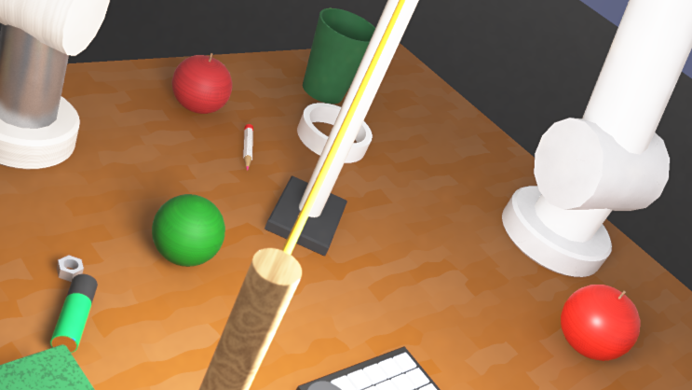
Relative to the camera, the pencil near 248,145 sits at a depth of 929 mm.
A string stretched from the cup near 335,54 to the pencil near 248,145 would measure 195 mm.
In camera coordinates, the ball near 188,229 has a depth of 709 mm.
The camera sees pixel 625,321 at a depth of 827 mm.
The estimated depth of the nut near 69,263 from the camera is 695 mm.
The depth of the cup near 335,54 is 1043 mm.
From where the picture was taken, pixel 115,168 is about 825 mm away.
